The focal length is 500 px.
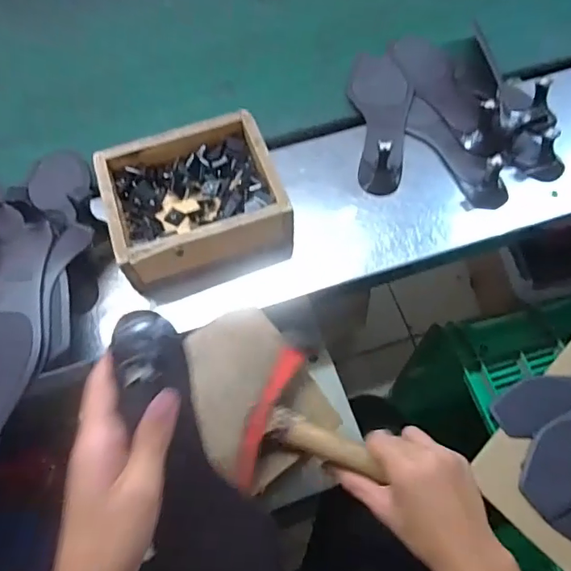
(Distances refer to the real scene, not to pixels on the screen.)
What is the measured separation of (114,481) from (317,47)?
25.17 inches

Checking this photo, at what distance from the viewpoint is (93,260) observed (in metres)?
0.527

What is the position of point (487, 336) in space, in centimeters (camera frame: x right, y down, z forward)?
(30.1, 7.6, 74.6)

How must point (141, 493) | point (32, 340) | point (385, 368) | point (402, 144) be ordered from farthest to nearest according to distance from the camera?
1. point (385, 368)
2. point (402, 144)
3. point (32, 340)
4. point (141, 493)

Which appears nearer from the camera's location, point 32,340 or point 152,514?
point 152,514

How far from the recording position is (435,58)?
67.2 centimetres

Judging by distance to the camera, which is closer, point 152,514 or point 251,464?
point 152,514

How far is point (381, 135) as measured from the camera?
61.2 cm

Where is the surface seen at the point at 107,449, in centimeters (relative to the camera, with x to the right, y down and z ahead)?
(-10.6, 9.8, 30.0)

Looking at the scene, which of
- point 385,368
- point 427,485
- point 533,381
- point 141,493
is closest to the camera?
point 141,493

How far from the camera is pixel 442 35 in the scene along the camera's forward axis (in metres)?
0.700

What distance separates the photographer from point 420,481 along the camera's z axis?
0.400 metres

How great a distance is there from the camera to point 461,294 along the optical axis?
1.382 meters

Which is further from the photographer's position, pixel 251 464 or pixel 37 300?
pixel 37 300

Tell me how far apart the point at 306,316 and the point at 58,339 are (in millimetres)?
275

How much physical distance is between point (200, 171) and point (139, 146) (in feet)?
0.230

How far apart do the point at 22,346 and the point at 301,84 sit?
48.0 cm

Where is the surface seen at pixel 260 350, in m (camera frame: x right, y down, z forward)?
(-0.023, 0.061, 0.472)

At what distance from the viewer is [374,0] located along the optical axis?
0.743 meters

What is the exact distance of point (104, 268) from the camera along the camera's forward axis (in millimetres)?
537

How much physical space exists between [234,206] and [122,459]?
29.1cm

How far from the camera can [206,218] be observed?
0.551 meters

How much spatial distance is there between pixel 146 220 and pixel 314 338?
24.2cm
